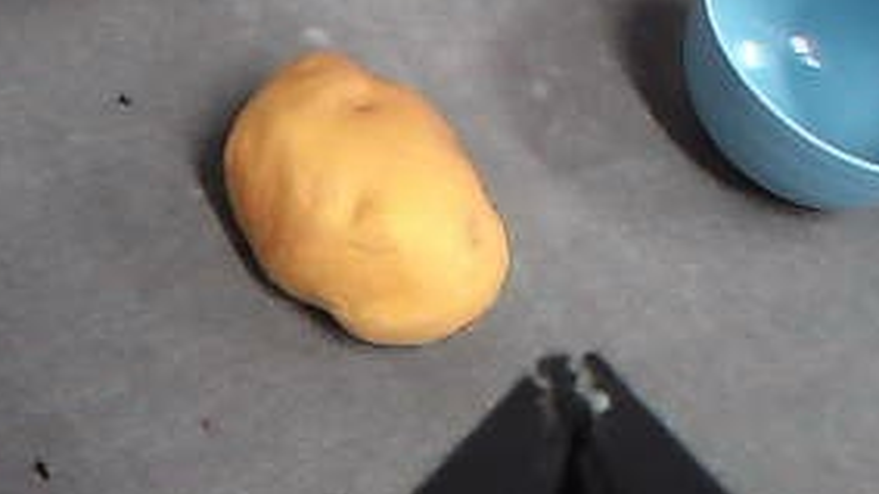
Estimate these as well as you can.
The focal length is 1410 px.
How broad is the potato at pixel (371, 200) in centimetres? 6.8
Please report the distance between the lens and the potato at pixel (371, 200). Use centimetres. 39.3
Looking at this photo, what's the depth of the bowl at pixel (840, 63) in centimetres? 56.1
